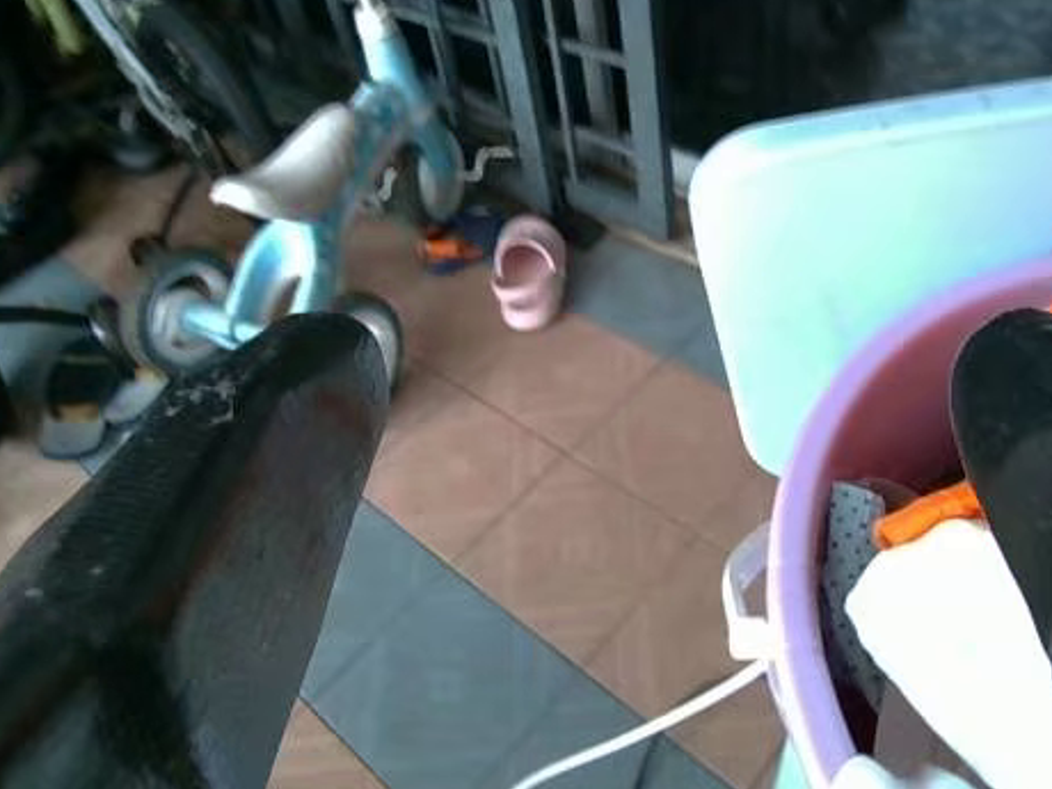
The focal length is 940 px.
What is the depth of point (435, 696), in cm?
91.1
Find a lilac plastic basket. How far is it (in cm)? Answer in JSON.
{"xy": [881, 417], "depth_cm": 34.8}
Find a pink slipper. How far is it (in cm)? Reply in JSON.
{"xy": [531, 245], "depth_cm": 124.7}
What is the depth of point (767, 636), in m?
0.280
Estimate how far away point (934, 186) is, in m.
0.381
